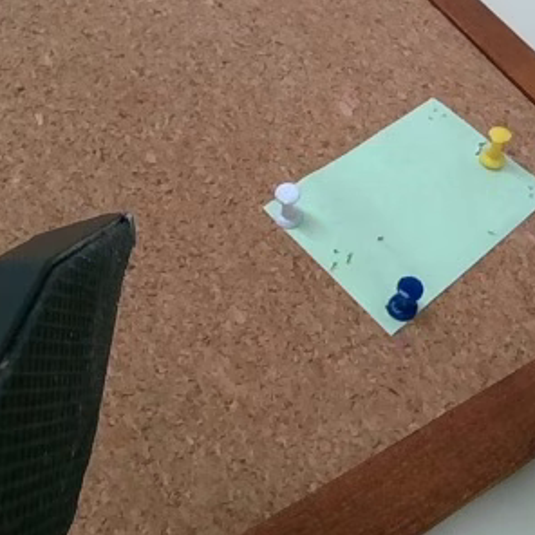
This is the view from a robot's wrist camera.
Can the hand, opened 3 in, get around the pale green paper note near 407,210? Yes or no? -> yes
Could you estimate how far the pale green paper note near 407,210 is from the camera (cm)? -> 20.1
